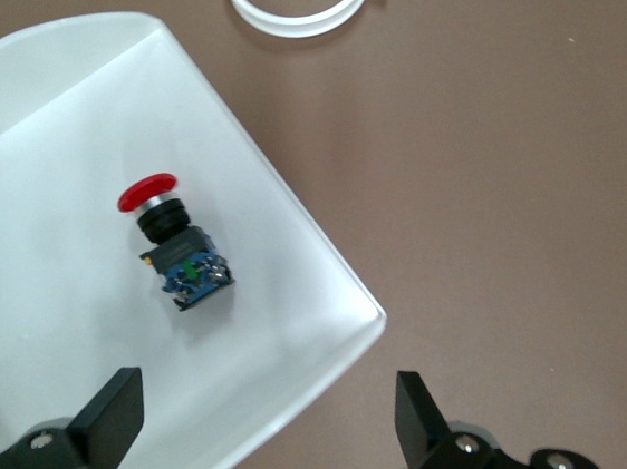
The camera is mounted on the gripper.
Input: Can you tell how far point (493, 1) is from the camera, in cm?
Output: Approx. 44.1cm
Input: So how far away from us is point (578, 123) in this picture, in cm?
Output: Approx. 42.3cm
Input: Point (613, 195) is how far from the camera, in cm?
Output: Approx. 41.3cm
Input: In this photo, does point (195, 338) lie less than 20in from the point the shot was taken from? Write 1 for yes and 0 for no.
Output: 1
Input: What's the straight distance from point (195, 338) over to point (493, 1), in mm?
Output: Approx. 436mm
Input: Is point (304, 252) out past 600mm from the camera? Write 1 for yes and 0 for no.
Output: 0
